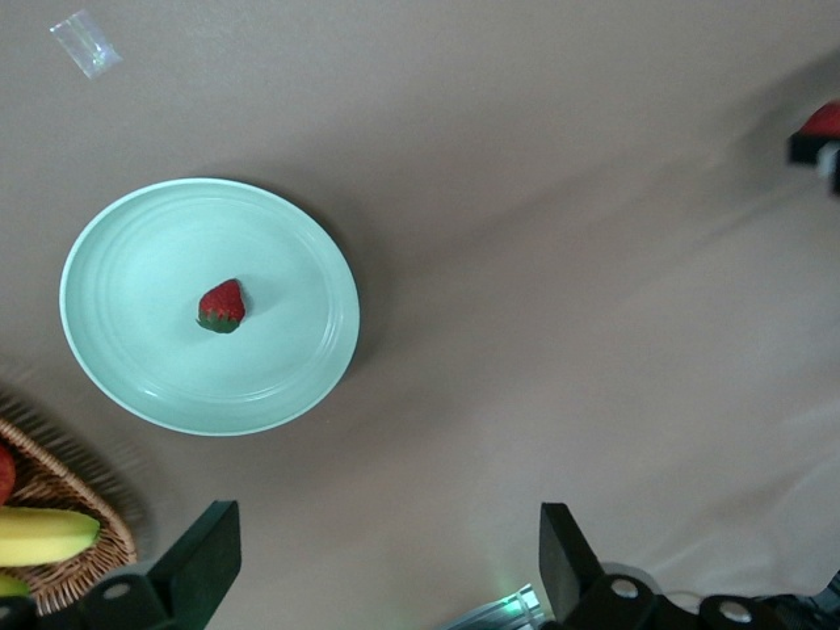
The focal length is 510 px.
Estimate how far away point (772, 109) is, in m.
0.42
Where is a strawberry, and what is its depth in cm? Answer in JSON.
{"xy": [219, 307], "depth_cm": 35.1}
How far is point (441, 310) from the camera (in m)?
0.42
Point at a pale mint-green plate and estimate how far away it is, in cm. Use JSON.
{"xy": [173, 239], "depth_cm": 35.2}
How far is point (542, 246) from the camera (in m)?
0.42
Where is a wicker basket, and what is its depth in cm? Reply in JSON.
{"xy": [45, 484], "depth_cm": 39.7}
